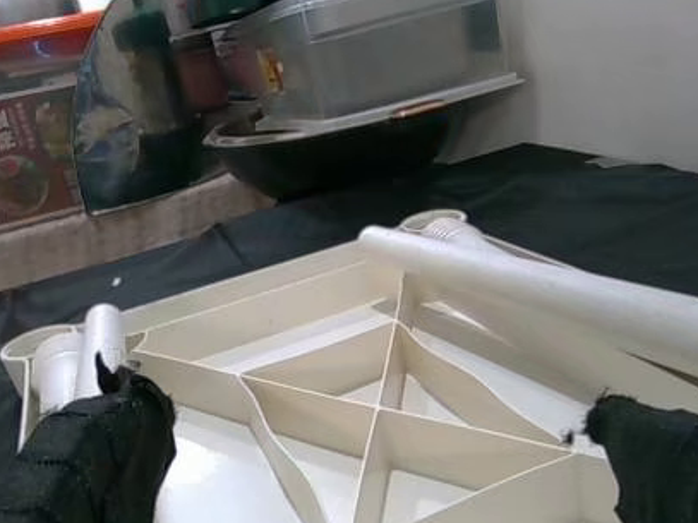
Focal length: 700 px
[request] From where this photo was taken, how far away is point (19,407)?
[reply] ~48.1 centimeters
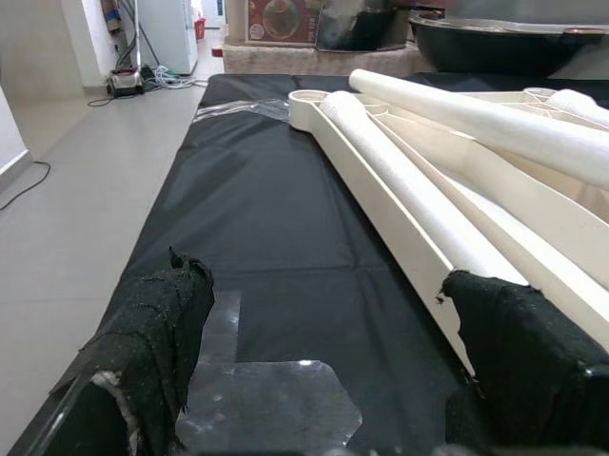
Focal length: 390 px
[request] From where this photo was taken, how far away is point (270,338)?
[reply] ~20.0 centimeters
